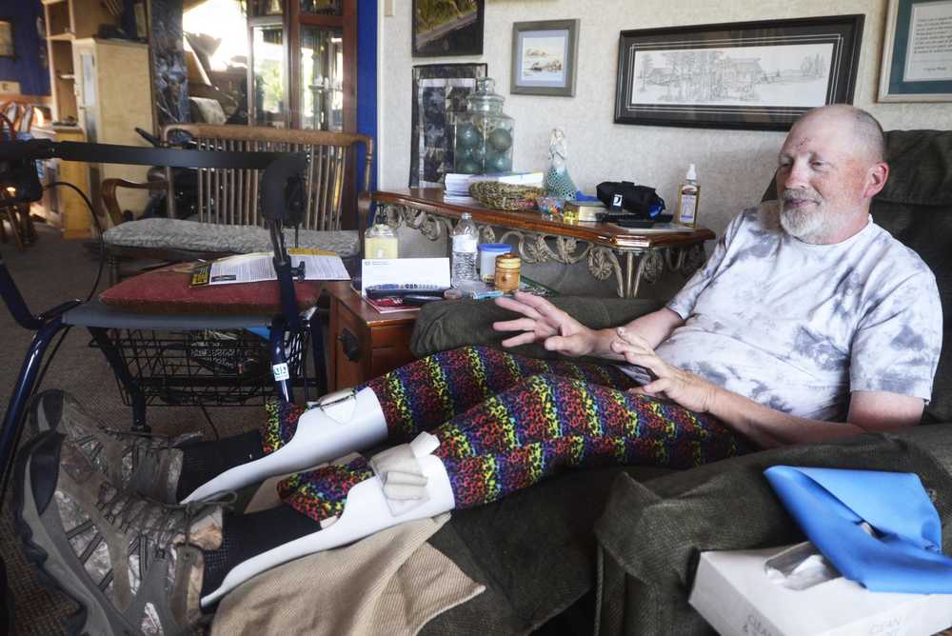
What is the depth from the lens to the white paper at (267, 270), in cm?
177.1
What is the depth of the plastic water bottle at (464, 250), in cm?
193.1
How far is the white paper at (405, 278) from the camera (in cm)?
178.4
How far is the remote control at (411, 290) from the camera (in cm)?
173.2
